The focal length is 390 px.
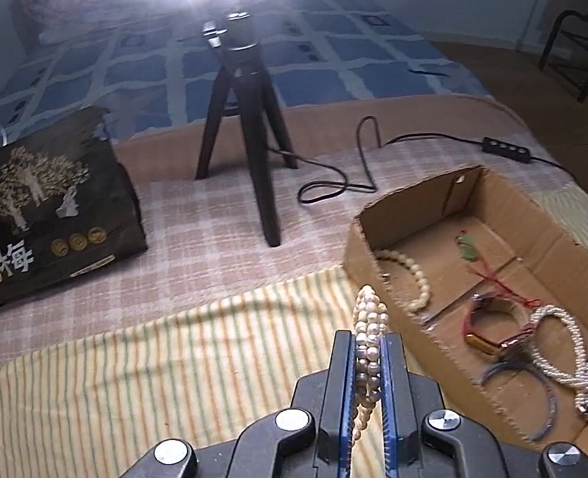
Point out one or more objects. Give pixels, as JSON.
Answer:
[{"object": "limp pearl strand", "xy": [369, 345]}]

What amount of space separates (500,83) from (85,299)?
1.657 m

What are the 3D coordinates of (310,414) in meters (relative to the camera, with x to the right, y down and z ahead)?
(0.003, 0.039, 0.080)

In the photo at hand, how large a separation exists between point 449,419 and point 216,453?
51 mm

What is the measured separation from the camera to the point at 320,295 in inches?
12.52

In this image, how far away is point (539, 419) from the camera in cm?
23.3

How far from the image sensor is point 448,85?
0.619 m

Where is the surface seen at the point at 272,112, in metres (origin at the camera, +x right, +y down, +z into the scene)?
(-0.024, -0.120, 0.362)

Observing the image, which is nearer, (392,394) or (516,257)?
(392,394)

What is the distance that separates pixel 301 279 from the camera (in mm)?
327

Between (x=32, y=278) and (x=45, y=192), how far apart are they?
88 millimetres

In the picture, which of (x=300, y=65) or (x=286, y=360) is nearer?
(x=286, y=360)

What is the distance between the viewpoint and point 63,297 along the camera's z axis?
0.317 m

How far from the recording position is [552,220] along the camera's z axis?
29.6cm

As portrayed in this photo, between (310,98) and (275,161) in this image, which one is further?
(310,98)

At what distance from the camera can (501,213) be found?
13.57 inches

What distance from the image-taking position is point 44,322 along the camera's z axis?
0.297 m

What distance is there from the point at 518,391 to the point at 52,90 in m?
0.855
